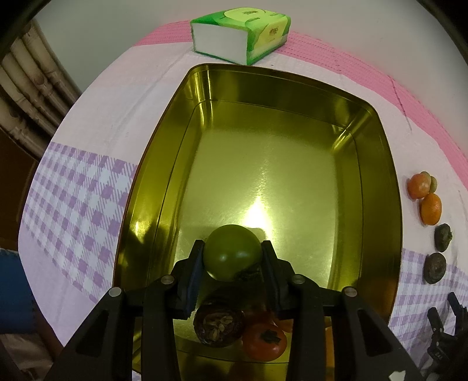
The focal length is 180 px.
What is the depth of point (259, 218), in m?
0.136
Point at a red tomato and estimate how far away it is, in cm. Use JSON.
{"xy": [263, 341], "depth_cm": 8.5}
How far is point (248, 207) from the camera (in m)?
0.138
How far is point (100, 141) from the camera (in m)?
0.158
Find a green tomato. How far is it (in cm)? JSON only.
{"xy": [233, 249], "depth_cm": 9.9}
